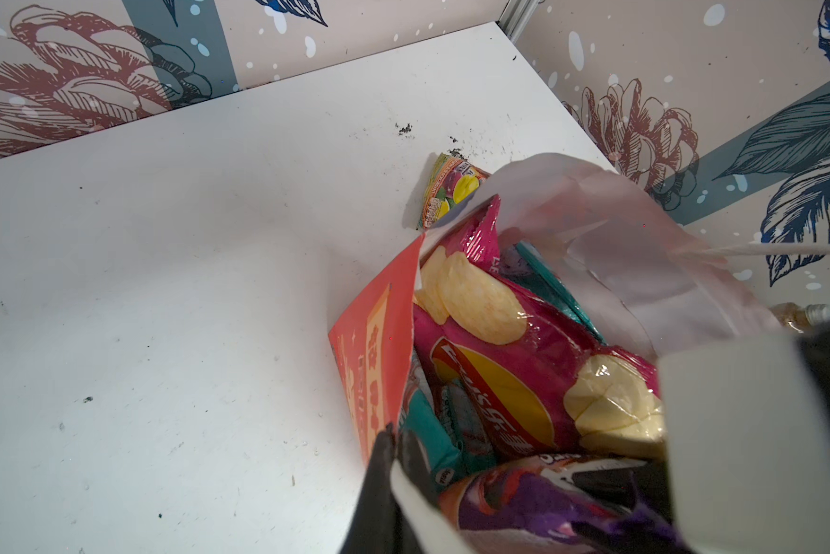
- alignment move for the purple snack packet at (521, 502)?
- 57 millimetres right, 63 millimetres down
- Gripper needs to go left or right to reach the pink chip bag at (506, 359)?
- right
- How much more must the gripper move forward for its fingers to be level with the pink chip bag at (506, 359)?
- 78 millimetres
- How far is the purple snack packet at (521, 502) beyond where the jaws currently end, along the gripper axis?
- 19 millimetres
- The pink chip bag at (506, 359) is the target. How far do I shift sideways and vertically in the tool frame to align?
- 66 millimetres right, 40 millimetres down
